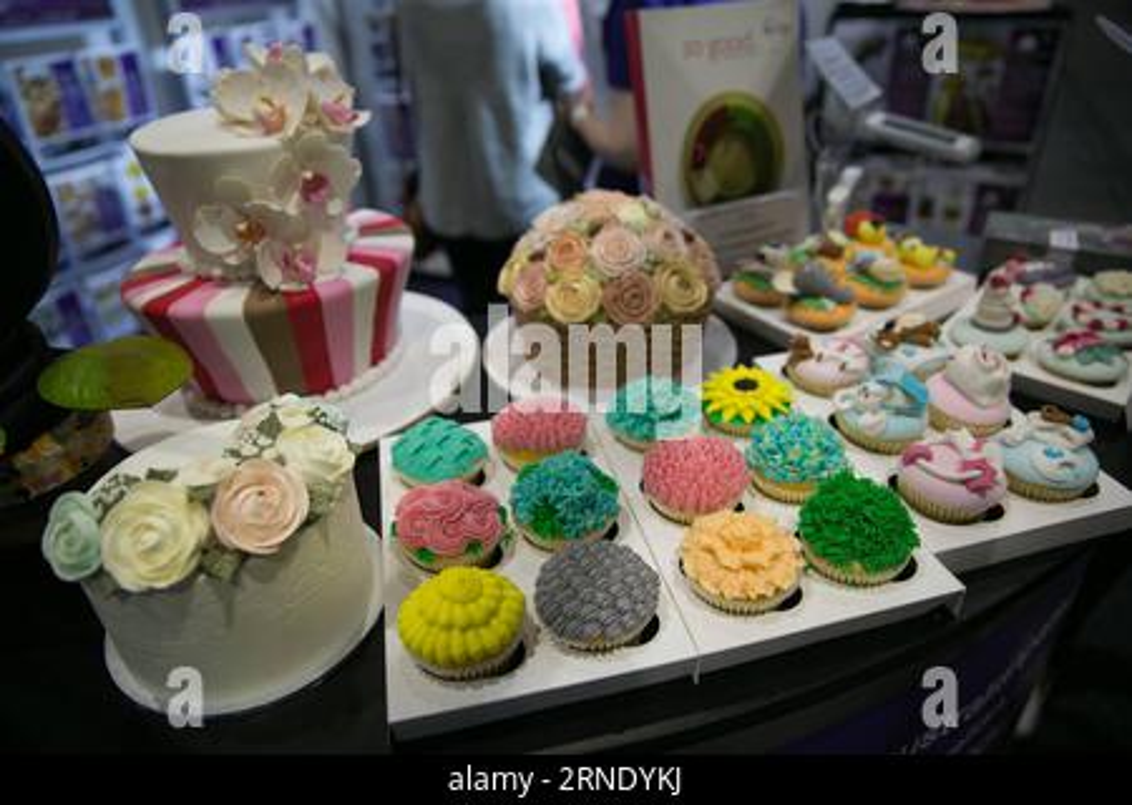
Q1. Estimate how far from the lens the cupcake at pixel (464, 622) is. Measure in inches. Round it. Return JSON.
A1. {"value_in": 22}

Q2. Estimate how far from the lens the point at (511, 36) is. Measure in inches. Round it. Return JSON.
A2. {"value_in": 45}

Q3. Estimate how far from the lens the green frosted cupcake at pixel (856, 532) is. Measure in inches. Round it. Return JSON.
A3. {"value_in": 25}

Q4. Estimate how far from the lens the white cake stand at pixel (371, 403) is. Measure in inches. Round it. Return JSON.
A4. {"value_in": 32}

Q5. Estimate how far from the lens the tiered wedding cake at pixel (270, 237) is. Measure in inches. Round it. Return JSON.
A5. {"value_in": 29}

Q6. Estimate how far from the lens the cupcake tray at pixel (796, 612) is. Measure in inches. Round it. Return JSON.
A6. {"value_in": 24}

